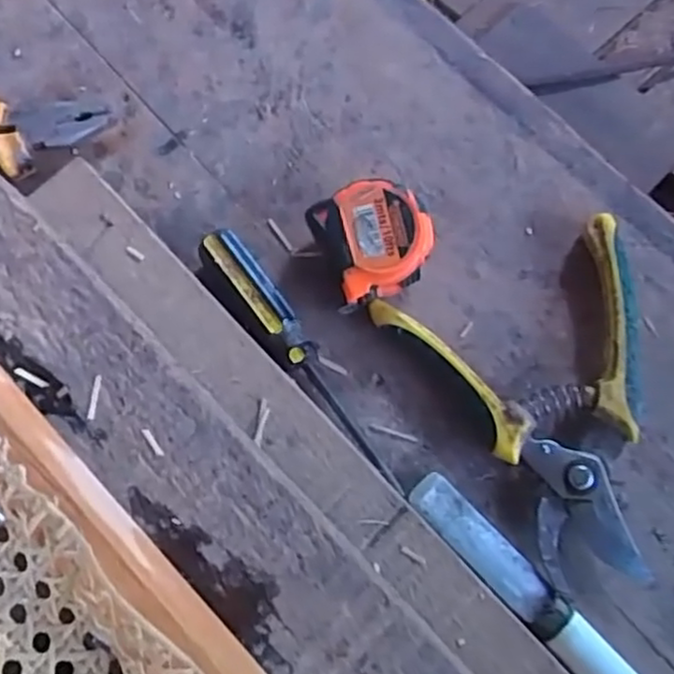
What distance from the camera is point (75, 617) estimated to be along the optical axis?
25.3cm

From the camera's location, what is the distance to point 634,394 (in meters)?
0.360

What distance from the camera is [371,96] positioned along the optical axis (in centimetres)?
42.1

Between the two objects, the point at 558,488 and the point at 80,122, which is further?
the point at 80,122

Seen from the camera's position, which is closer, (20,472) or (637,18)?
(20,472)

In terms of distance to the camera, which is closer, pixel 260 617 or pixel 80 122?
pixel 260 617

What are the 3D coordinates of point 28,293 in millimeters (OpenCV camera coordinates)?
(-138, -19, 314)

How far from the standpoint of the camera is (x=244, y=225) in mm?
407

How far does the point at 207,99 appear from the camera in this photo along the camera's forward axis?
424 mm

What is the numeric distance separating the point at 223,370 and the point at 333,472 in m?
0.076

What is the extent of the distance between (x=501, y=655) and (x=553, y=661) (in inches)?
1.04

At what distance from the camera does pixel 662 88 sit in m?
1.256

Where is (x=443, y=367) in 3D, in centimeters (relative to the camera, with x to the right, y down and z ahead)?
(5.6, 1.6, 37.4)

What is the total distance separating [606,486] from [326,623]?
6.52 inches

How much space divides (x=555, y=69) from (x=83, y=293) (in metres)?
1.067

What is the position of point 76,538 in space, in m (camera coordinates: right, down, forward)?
(-0.092, 0.071, 0.248)

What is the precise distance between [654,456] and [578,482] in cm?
5.2

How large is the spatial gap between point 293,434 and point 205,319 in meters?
0.076

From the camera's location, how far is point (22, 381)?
0.999ft

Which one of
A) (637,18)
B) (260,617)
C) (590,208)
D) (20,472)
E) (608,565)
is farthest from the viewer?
(637,18)

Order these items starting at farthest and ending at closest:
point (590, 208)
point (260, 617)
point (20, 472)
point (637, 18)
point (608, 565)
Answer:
1. point (637, 18)
2. point (590, 208)
3. point (608, 565)
4. point (260, 617)
5. point (20, 472)

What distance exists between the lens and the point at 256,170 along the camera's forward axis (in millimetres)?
415

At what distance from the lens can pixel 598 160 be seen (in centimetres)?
40.7
